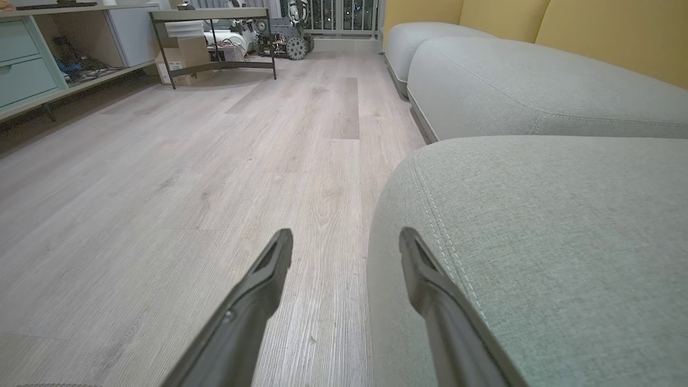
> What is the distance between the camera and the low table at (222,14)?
1.72 m
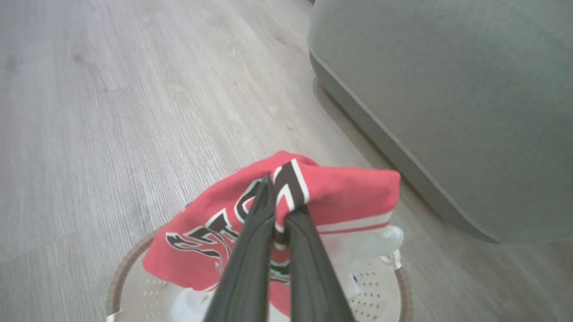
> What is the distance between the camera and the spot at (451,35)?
0.26 m
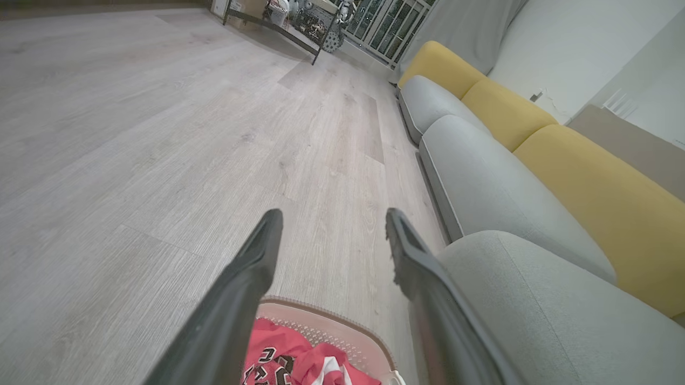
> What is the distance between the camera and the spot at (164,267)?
0.53 m
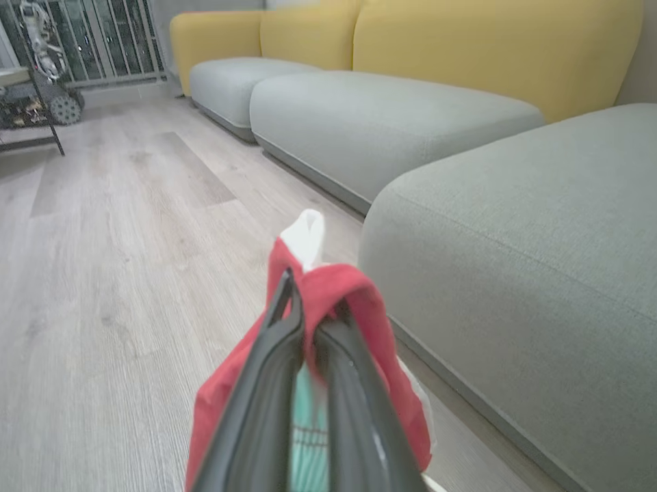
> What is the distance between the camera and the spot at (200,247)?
1.03 m
